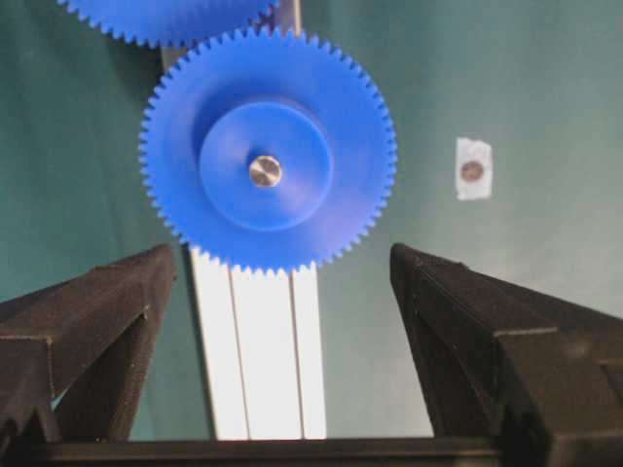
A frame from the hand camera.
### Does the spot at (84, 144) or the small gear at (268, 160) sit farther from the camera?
The spot at (84, 144) sits farther back.

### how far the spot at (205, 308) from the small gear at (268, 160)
Around 11.8 cm.

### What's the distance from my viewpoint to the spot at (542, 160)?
31.5 cm, roughly.

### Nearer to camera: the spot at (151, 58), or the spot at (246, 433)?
The spot at (151, 58), by the look of it.

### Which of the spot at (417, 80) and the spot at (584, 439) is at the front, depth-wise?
The closer one is the spot at (584, 439).

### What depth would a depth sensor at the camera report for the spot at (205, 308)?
About 32.1 cm.

